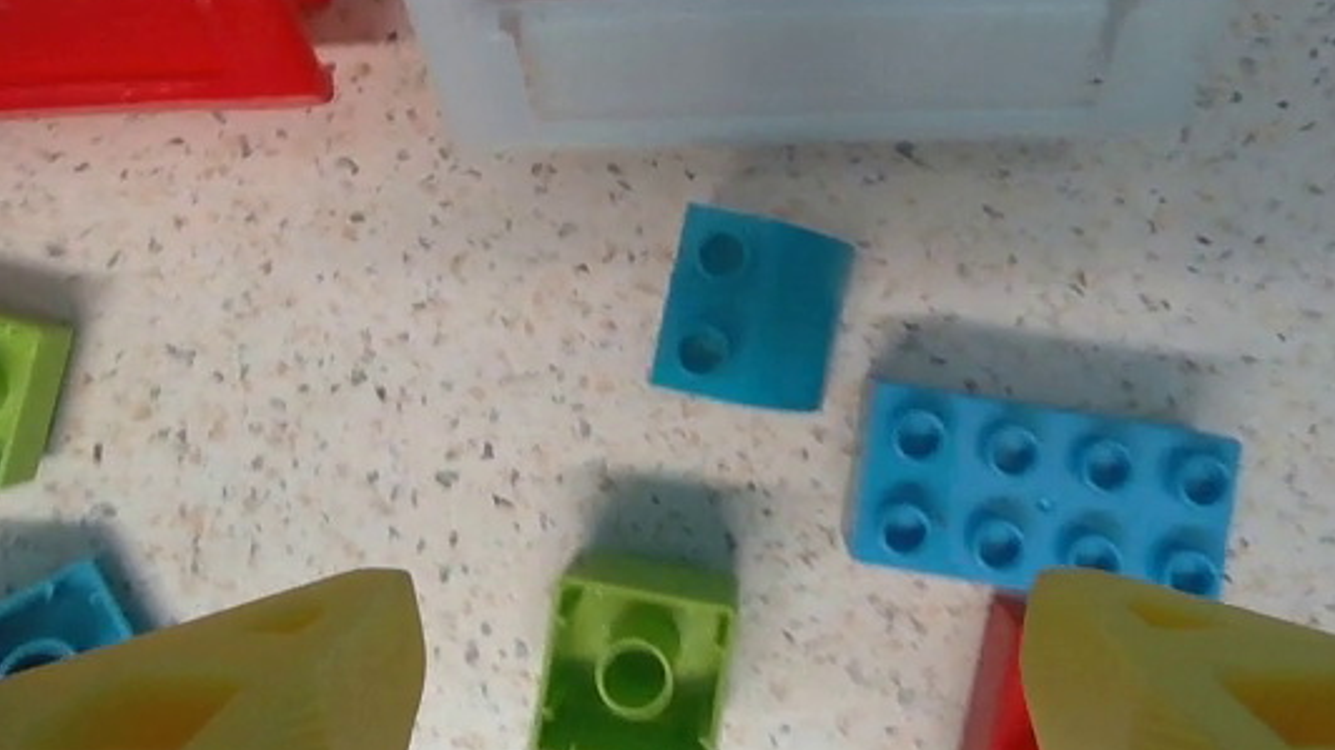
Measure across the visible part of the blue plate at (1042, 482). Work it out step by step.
Physical size: about 6.3 cm
Edges: (859, 472), (1231, 528)
Size in pixels = sqrt((1231 - 859)^2 + (528 - 472)^2) = 376 px
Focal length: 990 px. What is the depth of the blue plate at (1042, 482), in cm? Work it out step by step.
Depth = focal length * physical size / size in pixels = 990 * 6.3 / 376 = 16.6 cm
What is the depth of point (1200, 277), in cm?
18.7
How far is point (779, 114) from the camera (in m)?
0.16
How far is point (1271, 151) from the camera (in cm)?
18.8
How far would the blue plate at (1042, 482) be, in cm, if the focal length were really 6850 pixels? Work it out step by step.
Depth = focal length * physical size / size in pixels = 6850 * 6.3 / 376 = 114.8 cm
